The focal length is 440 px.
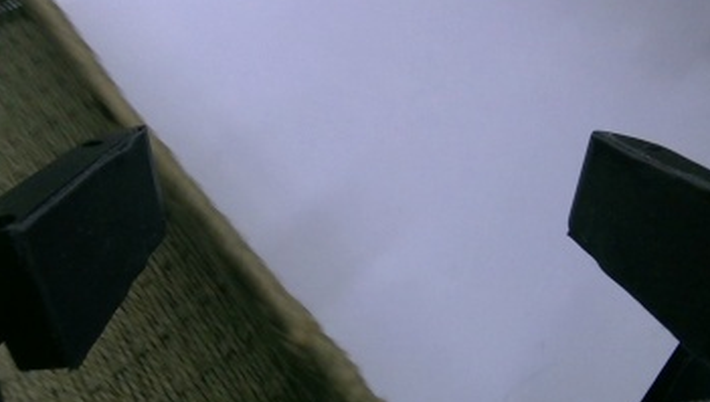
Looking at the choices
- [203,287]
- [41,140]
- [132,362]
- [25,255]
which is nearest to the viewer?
[25,255]

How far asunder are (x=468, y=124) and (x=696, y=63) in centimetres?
21.4

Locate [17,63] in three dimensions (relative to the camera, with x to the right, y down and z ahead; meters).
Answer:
(-0.214, -0.087, 0.267)

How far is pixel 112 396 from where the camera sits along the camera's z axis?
0.599 feet

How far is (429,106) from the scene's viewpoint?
11.55 inches

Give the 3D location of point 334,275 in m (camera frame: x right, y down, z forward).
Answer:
(-0.011, 0.038, 0.226)

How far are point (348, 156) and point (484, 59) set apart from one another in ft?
0.46

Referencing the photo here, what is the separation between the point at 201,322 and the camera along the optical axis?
0.20m

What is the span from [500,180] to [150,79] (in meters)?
0.23

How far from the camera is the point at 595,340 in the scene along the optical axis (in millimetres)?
225

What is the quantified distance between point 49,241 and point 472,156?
24.8cm

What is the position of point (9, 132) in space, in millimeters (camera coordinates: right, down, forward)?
(-198, -39, 242)

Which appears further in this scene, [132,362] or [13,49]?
[13,49]

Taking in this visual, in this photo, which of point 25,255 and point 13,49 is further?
point 13,49

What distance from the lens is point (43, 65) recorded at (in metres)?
0.27

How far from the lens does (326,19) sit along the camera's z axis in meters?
0.33

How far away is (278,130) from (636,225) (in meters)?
0.22

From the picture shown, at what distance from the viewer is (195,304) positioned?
206 millimetres

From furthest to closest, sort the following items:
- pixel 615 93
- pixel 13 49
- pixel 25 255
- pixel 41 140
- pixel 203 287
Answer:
pixel 615 93
pixel 13 49
pixel 41 140
pixel 203 287
pixel 25 255

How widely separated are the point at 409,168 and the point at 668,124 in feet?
0.65

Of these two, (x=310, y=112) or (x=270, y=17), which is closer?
(x=310, y=112)

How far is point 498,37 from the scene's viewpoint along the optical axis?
0.34m

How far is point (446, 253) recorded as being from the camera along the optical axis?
239 millimetres
